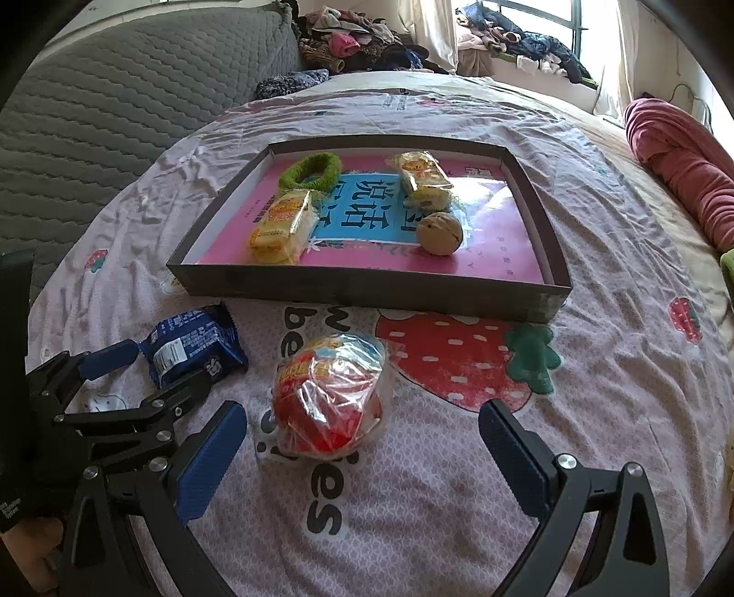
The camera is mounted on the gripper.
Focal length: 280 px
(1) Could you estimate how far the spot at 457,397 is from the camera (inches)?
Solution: 5.6
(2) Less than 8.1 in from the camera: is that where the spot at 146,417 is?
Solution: Yes
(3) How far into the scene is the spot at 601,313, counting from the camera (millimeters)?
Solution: 160
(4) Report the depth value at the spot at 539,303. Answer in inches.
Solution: 6.0
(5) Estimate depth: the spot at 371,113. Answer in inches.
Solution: 16.1
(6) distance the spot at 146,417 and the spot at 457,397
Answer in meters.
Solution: 0.159
